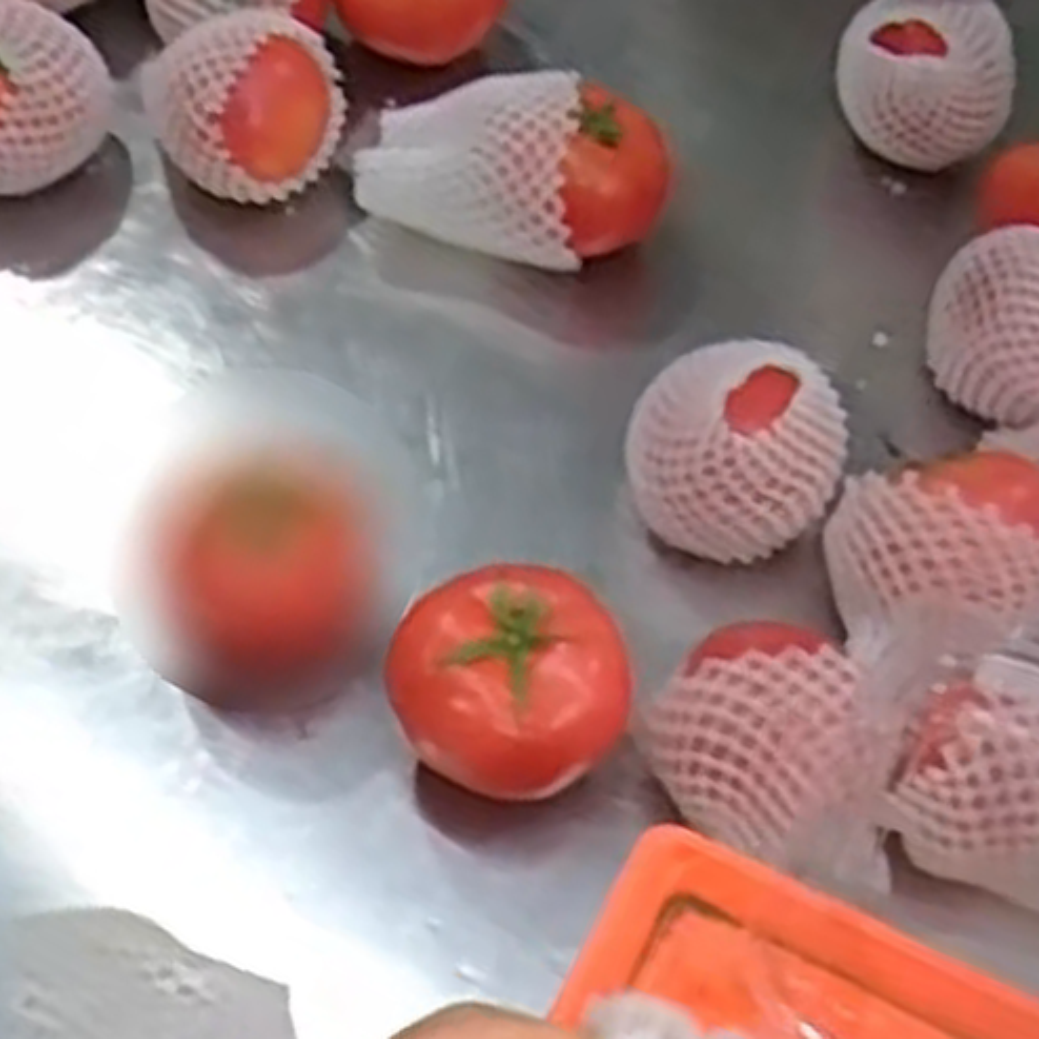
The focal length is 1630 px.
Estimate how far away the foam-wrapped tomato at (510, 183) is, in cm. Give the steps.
Edges: (377, 122), (665, 202)
Real size ≈ 13.6 cm
Size in the image = sqrt((665 - 377)^2 + (202 - 122)^2) = 299 px
Distance = focal length * real size / size in the image = 1630 * 13.6 / 299 = 74.1 cm
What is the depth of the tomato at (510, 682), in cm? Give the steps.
Edges: (384, 682), (634, 682)
Real size ≈ 9.1 cm
Size in the image = 634 - 384 = 250 px
Distance = focal length * real size / size in the image = 1630 * 9.1 / 250 = 59.3 cm
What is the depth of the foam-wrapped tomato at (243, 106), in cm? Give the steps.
Edges: (143, 101), (345, 101)
Real size ≈ 9.5 cm
Size in the image = 345 - 143 = 202 px
Distance = focal length * real size / size in the image = 1630 * 9.5 / 202 = 76.7 cm
